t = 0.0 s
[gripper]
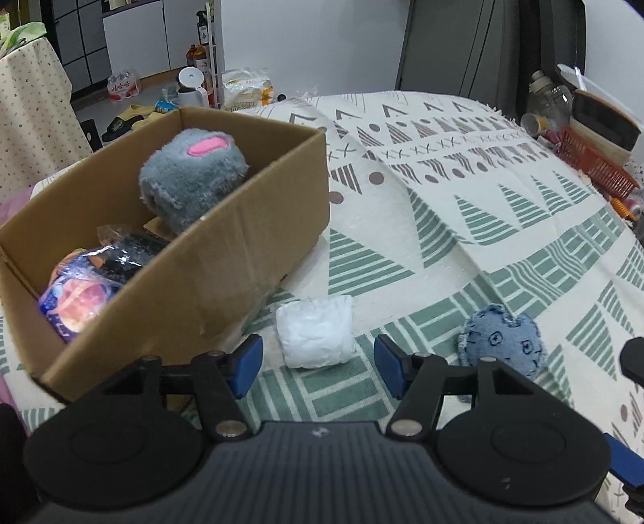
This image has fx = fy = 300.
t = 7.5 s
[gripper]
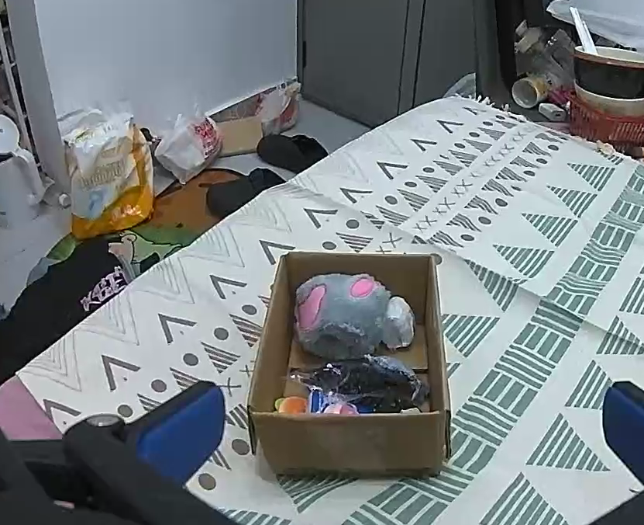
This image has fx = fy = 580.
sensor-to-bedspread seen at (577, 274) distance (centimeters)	66.1
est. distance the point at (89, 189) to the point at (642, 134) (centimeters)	126.5
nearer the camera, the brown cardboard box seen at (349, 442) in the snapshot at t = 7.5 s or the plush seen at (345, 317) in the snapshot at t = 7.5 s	brown cardboard box
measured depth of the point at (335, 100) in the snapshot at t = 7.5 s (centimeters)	198.0
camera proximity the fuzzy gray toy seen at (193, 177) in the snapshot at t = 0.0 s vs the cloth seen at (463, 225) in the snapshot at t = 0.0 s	fuzzy gray toy
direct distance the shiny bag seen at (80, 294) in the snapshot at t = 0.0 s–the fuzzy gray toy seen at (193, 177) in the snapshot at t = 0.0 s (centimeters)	10.6
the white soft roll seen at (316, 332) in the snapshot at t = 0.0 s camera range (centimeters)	15.8
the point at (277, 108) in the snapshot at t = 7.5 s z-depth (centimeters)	184.5
